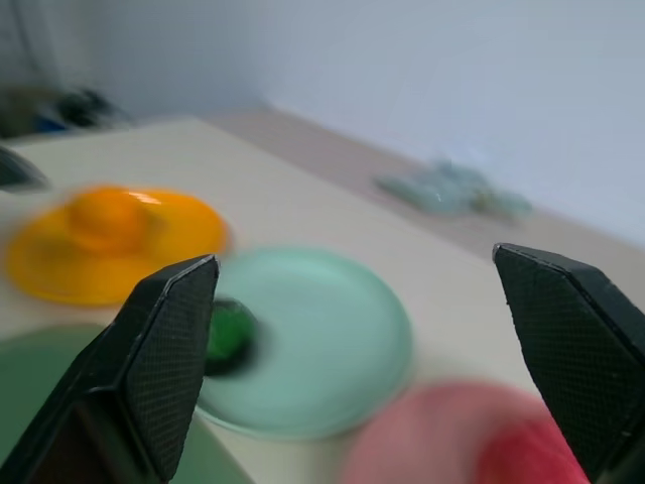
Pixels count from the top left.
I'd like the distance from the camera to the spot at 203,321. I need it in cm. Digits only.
8.8
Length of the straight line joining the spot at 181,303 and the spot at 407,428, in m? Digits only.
0.224
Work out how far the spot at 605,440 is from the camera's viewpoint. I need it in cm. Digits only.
6.4
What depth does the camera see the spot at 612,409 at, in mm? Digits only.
63
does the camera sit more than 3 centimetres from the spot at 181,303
yes
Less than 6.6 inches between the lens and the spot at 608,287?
yes
